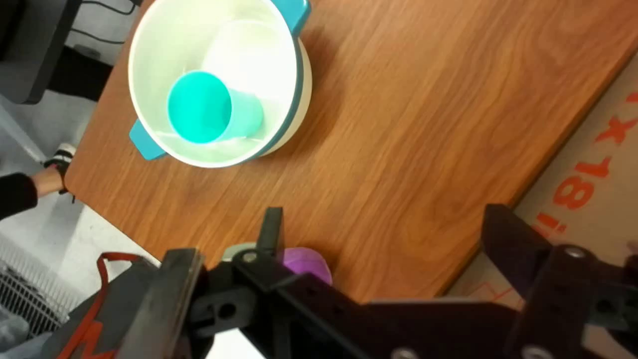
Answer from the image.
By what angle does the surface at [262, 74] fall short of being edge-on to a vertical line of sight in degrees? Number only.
84
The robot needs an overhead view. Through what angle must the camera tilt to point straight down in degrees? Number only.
15
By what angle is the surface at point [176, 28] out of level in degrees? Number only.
75
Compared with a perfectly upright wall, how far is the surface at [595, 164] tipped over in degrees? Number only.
19
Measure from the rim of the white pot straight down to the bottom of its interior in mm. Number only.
57
